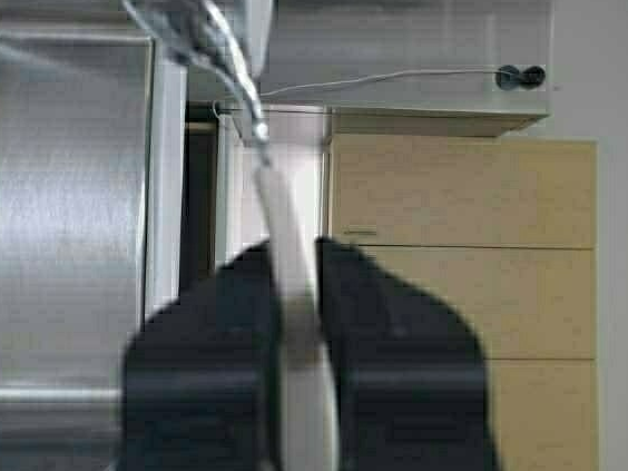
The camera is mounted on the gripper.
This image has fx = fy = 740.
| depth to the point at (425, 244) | 1.81 meters |
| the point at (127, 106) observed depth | 0.60 meters |
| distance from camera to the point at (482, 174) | 1.81 meters |
